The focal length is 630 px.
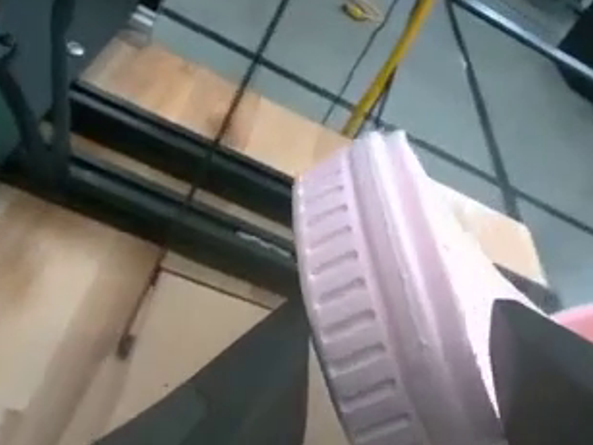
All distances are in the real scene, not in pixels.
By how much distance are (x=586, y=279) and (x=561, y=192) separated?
655mm

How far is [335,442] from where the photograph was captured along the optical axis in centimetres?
26.1

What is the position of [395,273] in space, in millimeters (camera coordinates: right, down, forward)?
(16, 8, 101)

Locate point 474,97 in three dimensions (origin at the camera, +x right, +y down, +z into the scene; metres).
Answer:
(0.903, -0.631, 3.097)

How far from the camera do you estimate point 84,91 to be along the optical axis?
338 mm

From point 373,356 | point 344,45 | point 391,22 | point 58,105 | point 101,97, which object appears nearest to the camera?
point 373,356

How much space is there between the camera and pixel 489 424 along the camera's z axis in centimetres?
9.8

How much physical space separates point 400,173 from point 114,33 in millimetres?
322

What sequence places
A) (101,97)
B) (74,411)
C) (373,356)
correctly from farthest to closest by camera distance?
(101,97) → (74,411) → (373,356)

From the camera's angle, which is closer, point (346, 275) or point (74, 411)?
point (346, 275)

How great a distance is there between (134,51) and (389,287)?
14.37 inches

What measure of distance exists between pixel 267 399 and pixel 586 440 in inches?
1.48

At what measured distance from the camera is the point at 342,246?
0.349 feet

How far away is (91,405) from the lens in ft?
0.78

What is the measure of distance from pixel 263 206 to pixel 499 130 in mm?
3027

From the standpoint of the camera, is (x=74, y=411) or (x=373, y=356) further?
(x=74, y=411)

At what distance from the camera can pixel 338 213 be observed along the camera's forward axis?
11.0 centimetres

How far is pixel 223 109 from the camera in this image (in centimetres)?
42.4

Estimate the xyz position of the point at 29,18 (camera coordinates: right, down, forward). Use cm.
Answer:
(-13.8, -10.7, 33.7)

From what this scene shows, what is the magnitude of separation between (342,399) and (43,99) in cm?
25.1

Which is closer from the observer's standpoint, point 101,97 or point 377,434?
point 377,434

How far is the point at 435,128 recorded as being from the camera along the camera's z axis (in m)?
2.83

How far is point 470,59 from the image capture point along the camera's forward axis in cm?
374.1
